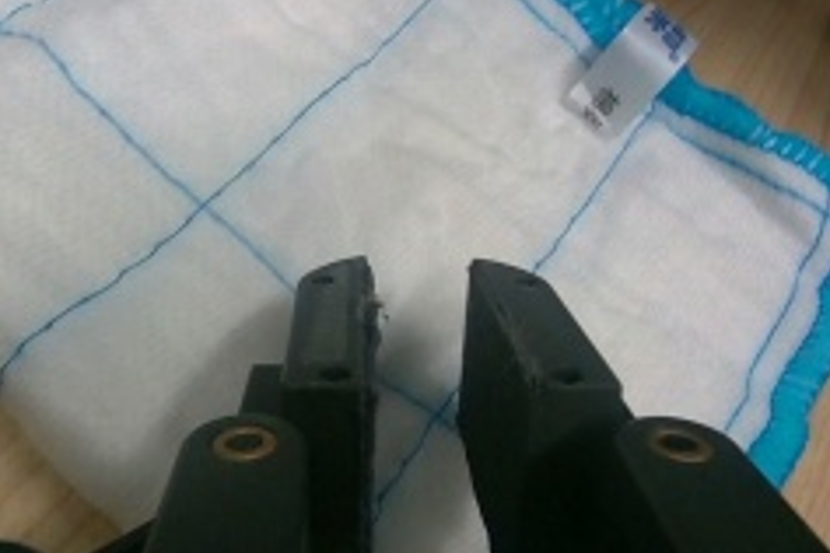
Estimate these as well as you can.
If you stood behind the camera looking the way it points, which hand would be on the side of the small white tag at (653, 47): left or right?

right

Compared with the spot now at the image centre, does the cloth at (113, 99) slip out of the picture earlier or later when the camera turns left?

later

